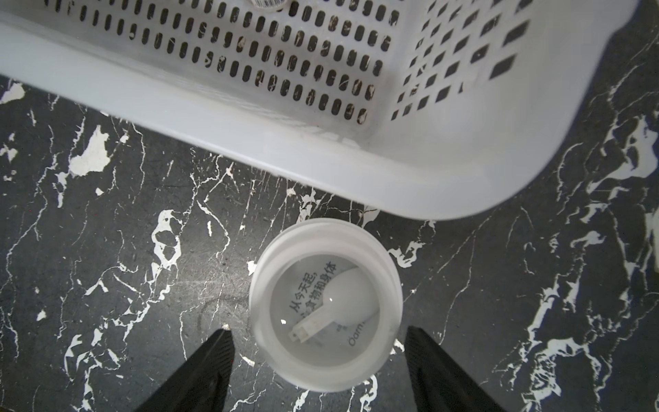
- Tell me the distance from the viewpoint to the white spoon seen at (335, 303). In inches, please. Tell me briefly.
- It's about 4.3 inches away.
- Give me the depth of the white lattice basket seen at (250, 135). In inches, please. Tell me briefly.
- 2.7 inches, roughly.
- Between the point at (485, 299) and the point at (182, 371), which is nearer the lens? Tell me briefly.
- It's the point at (182, 371).
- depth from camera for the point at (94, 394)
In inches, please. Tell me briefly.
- Around 7.6 inches.
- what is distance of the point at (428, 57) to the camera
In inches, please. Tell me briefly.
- Maybe 4.8 inches.
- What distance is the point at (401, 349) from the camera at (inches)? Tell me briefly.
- Estimated at 7.0 inches.
